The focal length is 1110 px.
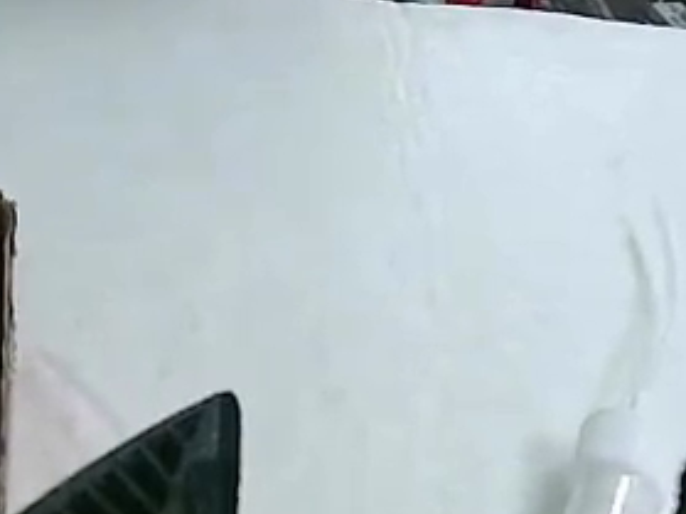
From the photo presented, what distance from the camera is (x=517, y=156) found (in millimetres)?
366

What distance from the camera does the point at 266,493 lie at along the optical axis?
24.9cm

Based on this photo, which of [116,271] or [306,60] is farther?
[306,60]

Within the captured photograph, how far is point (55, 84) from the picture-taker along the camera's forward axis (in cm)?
36.1

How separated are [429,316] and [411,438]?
0.044 meters

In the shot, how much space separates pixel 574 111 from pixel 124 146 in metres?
0.159

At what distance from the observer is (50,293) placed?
288mm

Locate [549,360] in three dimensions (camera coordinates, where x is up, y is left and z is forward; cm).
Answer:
(-2.7, -5.5, 29.5)

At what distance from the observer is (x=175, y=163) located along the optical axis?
338 millimetres

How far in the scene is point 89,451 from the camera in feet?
0.825

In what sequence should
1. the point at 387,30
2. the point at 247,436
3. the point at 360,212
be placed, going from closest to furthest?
the point at 247,436, the point at 360,212, the point at 387,30

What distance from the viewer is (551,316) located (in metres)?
0.309

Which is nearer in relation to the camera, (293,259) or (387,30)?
(293,259)

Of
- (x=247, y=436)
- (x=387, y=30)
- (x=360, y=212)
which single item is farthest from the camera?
(x=387, y=30)

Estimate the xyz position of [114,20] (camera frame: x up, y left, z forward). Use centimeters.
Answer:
(8.4, 8.2, 39.5)

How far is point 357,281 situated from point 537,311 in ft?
0.166

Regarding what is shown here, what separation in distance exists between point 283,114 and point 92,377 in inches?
5.17

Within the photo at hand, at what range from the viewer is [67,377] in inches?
10.51

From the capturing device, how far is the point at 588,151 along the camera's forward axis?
1.230 ft

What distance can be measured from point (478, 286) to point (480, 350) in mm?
26

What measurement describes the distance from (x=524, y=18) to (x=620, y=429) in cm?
23.0

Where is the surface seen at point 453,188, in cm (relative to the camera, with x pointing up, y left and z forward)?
(2.2, -3.5, 34.8)

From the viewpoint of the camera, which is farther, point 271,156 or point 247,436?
point 271,156
